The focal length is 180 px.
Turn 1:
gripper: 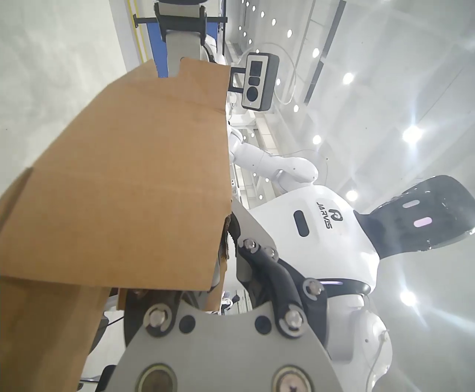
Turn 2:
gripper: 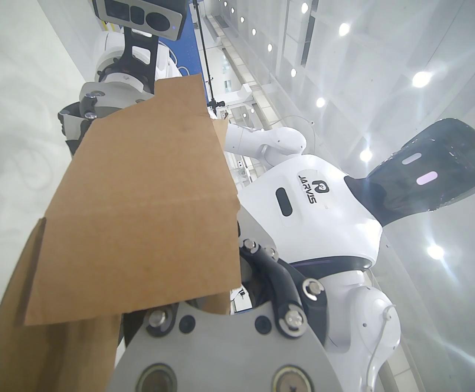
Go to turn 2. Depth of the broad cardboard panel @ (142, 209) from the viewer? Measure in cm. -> 6.5 cm
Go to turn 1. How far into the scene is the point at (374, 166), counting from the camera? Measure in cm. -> 399.8 cm
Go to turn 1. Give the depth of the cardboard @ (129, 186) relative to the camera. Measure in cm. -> 6.6 cm
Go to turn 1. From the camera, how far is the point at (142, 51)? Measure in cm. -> 240.5 cm
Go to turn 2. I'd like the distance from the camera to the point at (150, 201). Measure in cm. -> 6.7 cm
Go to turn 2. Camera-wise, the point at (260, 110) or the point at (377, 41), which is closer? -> the point at (377, 41)
